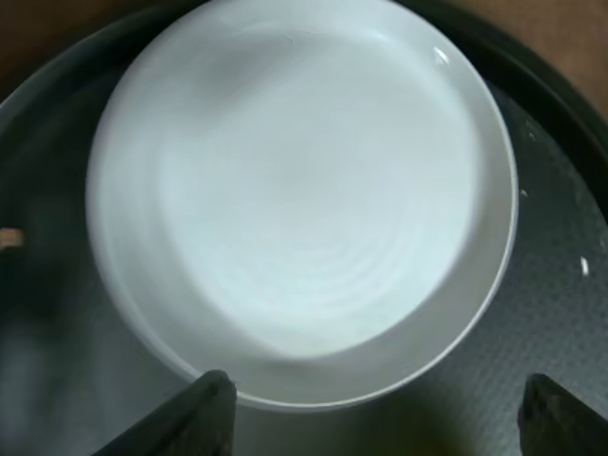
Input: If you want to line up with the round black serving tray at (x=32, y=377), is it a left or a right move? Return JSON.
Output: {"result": "left"}
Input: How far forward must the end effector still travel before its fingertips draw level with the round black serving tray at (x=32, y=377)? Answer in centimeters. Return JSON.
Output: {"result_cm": 11.3}
